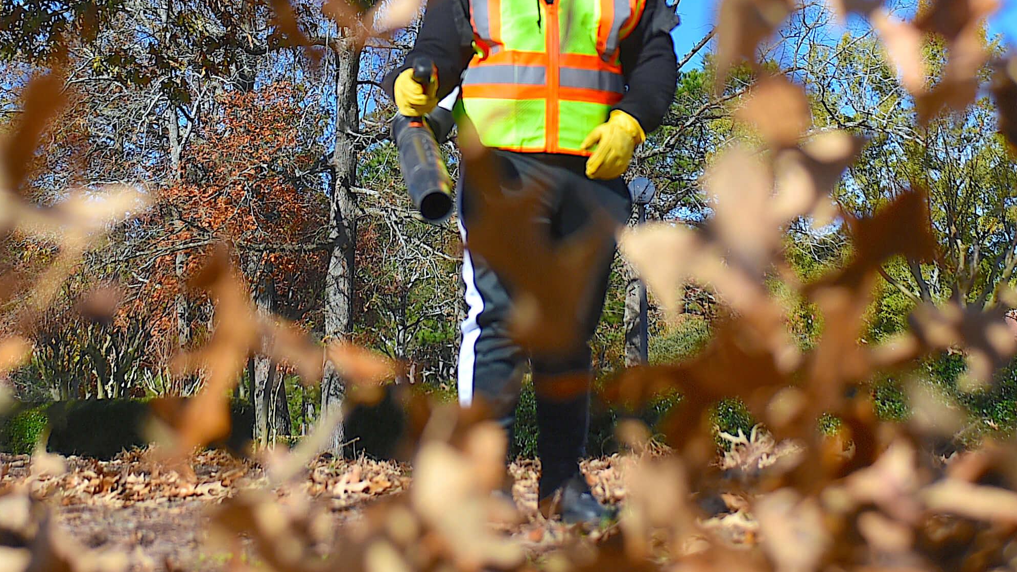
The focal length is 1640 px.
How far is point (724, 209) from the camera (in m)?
1.786
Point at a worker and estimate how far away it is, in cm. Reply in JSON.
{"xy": [543, 133], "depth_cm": 456.3}
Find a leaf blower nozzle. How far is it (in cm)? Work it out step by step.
Location: (424, 157)
Edges: (415, 64), (432, 222)
Apparent span = √((432 − 415)² + (222 − 64)²) = 159 px
True span ≈ 41.9 cm
Distance = focal length × true span / apparent span = 1640 × 41.9 / 159 = 432.2 cm
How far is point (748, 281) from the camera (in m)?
1.777
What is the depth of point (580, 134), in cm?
457.9
